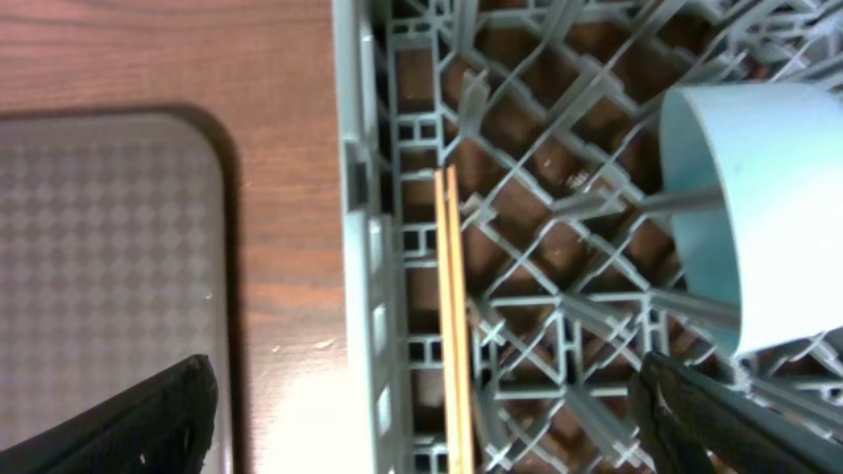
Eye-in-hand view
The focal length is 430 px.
Input: distance from camera to the grey rack at (773, 40) (inches)?
Output: 9.7 inches
Input: What is the vertical displacement of the grey rack at (773, 40) from the gripper axis in the end effector's frame (inches)?
Output: up: 2.8 inches
Input: The grey rack at (773, 40) left of the gripper?
Output: no
